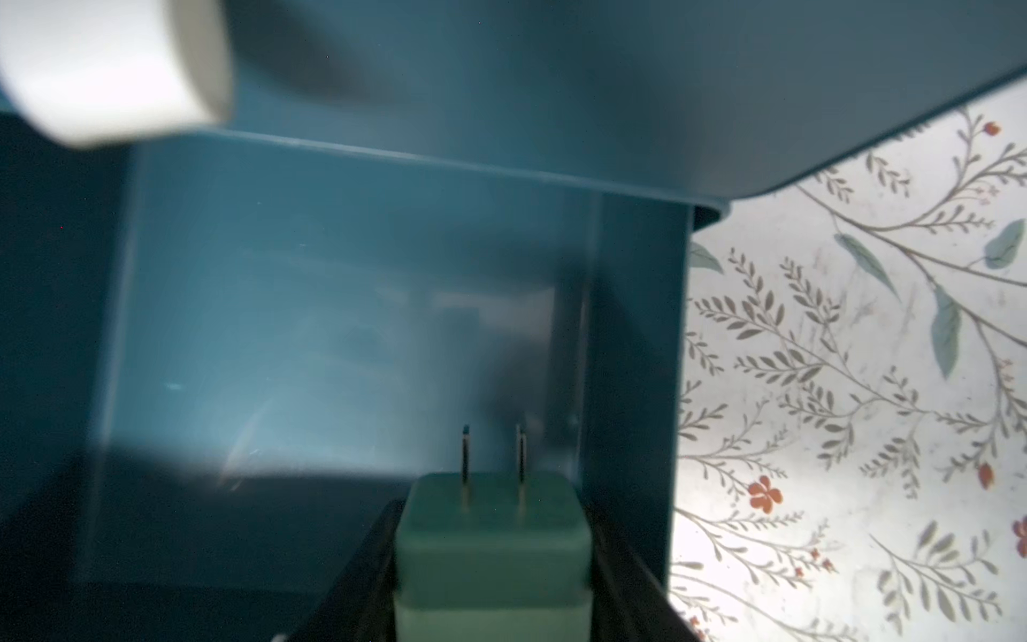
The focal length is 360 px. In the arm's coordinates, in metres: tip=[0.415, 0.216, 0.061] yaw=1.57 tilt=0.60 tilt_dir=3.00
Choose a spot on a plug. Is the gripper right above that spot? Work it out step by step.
Plug: pixel (492, 555)
Spot straight below the gripper: (502, 521)
Offset right in the picture ≈ -0.005 m
Offset up in the picture ≈ 0.006 m, after correcting for the viewing angle (in raw pixels, the point is below the landing spot)
Picture right, in the arm's axes = (cos(yaw), sin(yaw)) = (cos(1.57), sin(1.57)) = (0.001, 1.000)
Picture up, in the arm's axes = (-sin(yaw), cos(yaw)) = (-1.000, 0.001)
Move = offset right · picture right + offset up · picture up = -0.005 · (0.001, 1.000) + 0.006 · (-1.000, 0.001) = (-0.006, -0.005) m
Target = tip + move = (0.415, 0.216) + (-0.006, -0.005) = (0.409, 0.211) m
Distance to move = √((-0.006)² + (-0.005)²) = 0.008 m
Lined up (within 0.02 m)? 0.008 < 0.02, so yes
